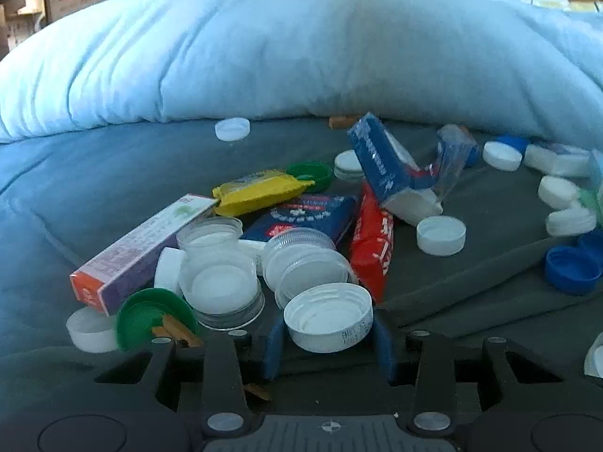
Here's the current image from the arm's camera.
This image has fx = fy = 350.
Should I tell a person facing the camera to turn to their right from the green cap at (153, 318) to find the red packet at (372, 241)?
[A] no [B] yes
[A]
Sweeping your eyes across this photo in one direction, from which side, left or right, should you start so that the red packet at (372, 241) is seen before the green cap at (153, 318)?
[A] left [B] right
[B]
